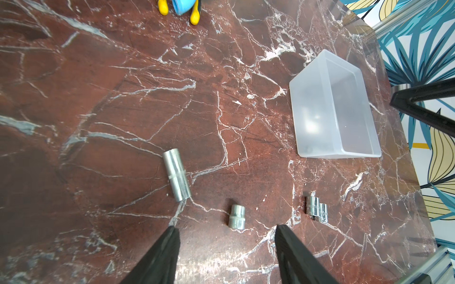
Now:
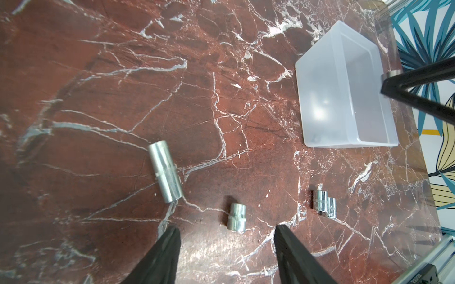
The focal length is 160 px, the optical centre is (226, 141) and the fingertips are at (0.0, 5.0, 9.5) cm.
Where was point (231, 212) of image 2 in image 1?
[232, 213]
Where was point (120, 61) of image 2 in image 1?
[142, 82]
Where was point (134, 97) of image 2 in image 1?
[152, 112]
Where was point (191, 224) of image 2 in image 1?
[196, 222]
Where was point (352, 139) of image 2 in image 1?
[337, 150]
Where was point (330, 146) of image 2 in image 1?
[321, 157]
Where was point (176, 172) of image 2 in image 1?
[185, 175]
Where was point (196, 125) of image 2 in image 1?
[202, 136]
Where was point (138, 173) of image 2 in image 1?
[154, 176]
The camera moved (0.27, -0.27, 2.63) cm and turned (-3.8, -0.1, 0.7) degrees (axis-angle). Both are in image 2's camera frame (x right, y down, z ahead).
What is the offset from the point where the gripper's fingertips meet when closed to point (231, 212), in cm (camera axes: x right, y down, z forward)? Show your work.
Same point in image 1: (232, 213)
Lens distortion: small, but non-square pixels can throw off triangulation
Estimated depth: about 15.8 cm
Right of the camera: about 0.5 cm
Down from the camera: about 6.7 cm
Offset = (right, down, depth) - fingertips = (0.5, 6.7, 15.8) - (0.0, 5.0, 9.5) = (0.5, 1.7, 6.3) cm
Between the fingers? no
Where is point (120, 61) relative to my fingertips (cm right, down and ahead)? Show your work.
Same point in image 1: (142, 82)
Lens distortion: small
Corrected for the turn = (142, 82) rotated by (3.8, 0.1, -0.7) degrees = (139, 71)
Shift in x = 139 - 120 = 19 px
Pixels from centre = 139 - 226 = -87 px
Depth = (focal length * move right - pixels from centre * move ahead) / shift = (160 * 0.27 - (-87) * 2.63) / 19 = (43.2 - (-228.81)) / 19 = 272.01 / 19 = 14.3 cm
Right of the camera: about -9.5 cm
Down from the camera: about -6.7 cm
Offset = (right, down, depth) - fingertips = (-9.5, -6.7, 14.3) - (0.0, 5.0, 9.5) = (-9.5, -11.7, 4.8) cm
Between the fingers? no
